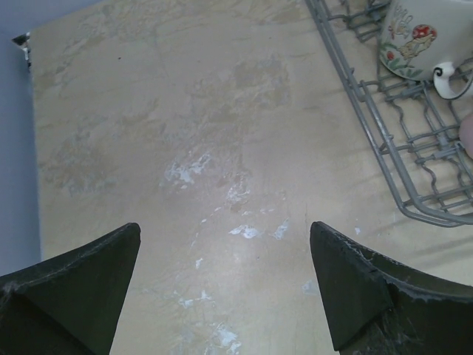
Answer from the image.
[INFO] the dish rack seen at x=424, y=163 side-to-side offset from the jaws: right by 8.7 inches
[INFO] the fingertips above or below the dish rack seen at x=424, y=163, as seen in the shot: below
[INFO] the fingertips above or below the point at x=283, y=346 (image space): above
